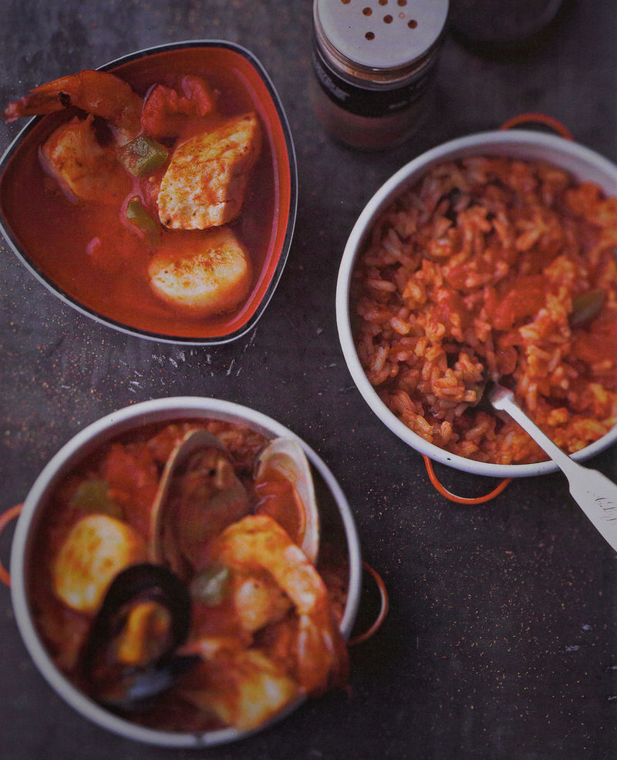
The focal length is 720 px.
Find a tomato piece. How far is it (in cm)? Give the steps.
Pixel: (176, 106)
Endpoints: (142, 127), (209, 86)
Size in the image = √((209 − 142)² + (127 − 86)²) = 79 px
Physical size ≈ 3.4 cm
Depth = focal length × physical size ÷ size in the image = 720 × 3.4 ÷ 79 = 31.0 cm
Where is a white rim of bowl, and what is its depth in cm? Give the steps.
Pixel: (62, 467)
Endpoints: (87, 717), (220, 399)
Size in the image = √((220 − 87)² + (717 − 399)²) = 345 px
Physical size ≈ 13.8 cm
Depth = focal length × physical size ÷ size in the image = 720 × 13.8 ÷ 345 = 28.8 cm
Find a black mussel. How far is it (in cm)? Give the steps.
Pixel: (137, 637)
Endpoints: (112, 707), (163, 568)
Size in the image = √((163 − 112)² + (707 − 568)²) = 148 px
Physical size ≈ 5.6 cm
Depth = focal length × physical size ÷ size in the image = 720 × 5.6 ÷ 148 = 27.2 cm
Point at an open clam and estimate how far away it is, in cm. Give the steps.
Pixel: (193, 502)
Endpoints: (172, 570), (215, 435)
Size in the image = √((215 − 172)² + (570 − 435)²) = 142 px
Physical size ≈ 5.7 cm
Depth = focal length × physical size ÷ size in the image = 720 × 5.7 ÷ 142 = 28.9 cm
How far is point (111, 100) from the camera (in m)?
0.30
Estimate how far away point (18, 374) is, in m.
0.31
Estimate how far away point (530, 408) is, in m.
0.33
